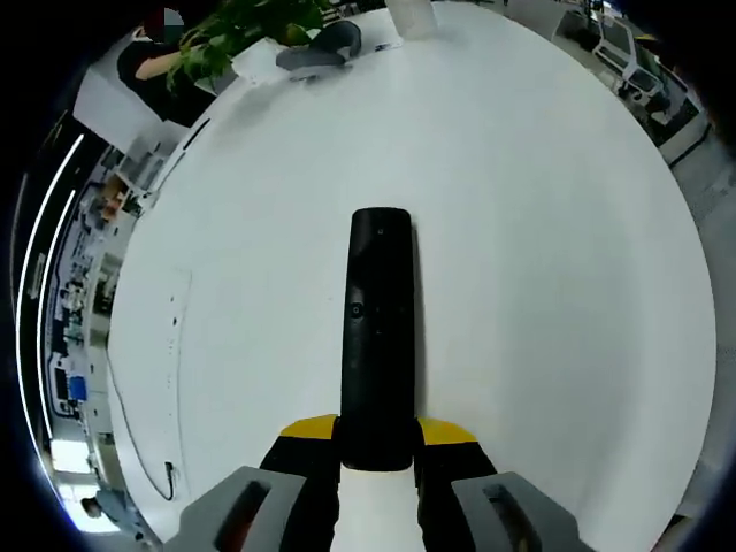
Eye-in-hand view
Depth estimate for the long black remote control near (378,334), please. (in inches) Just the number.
4.6
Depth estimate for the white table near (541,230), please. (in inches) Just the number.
5.1
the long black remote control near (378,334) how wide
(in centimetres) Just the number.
3.6
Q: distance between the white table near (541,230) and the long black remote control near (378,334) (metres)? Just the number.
0.122
